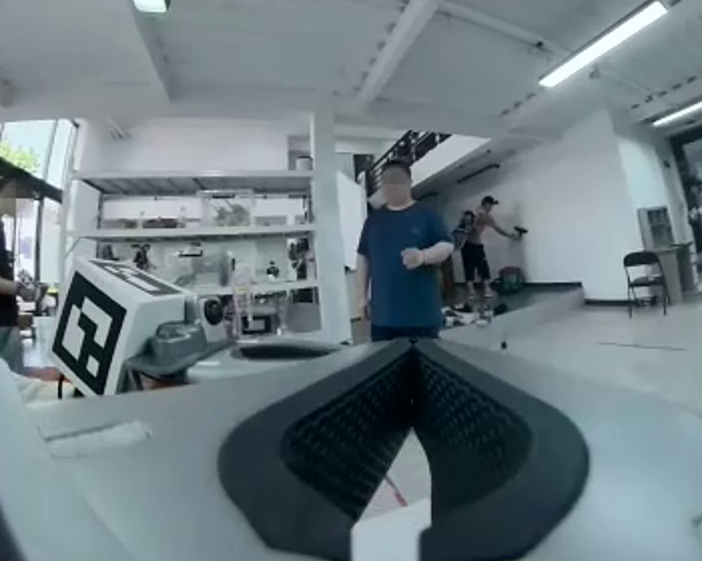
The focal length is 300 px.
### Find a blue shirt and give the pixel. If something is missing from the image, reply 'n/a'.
x=392, y=261

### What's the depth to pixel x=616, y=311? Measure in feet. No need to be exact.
About 11 feet.

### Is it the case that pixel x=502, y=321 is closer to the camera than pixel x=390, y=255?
No.

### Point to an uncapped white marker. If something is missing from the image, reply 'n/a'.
n/a

